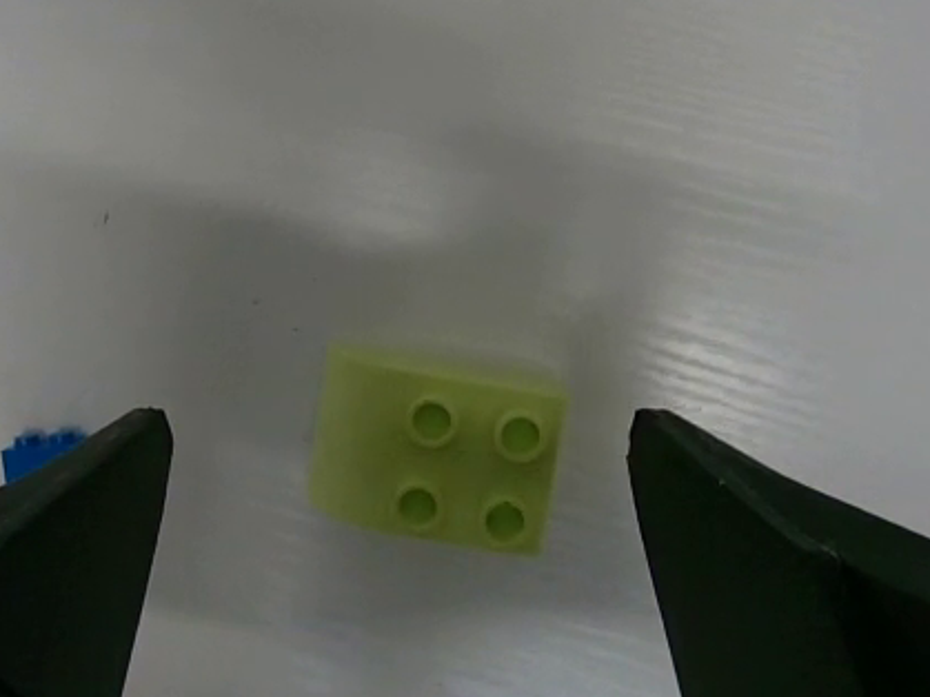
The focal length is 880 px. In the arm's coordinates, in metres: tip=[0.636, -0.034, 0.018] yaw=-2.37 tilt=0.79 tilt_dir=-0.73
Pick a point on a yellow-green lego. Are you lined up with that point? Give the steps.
Yellow-green lego: at (429, 447)
Going straight down, the gripper lands at: (403, 413)
Gap right in the picture ≈ 0.005 m
Gap up in the picture ≈ -0.006 m
Picture right, in the arm's axes = (cos(yaw), sin(yaw)) = (cos(-2.37), sin(-2.37)) = (-0.717, -0.697)
Picture up, in the arm's axes = (-sin(yaw), cos(yaw)) = (0.697, -0.717)
Move = gap right * picture right + gap up * picture up = 0.005 * (-0.717, -0.697) + (-0.006) * (0.697, -0.717) = (-0.008, 0.001) m
Target = tip + move = (0.636, -0.034) + (-0.008, 0.001) = (0.628, -0.033) m
Length of the move = sqrt((-0.008)^2 + 0.001^2) = 0.008 m
Lined up (within 0.02 m)? 0.008 < 0.02, so yes
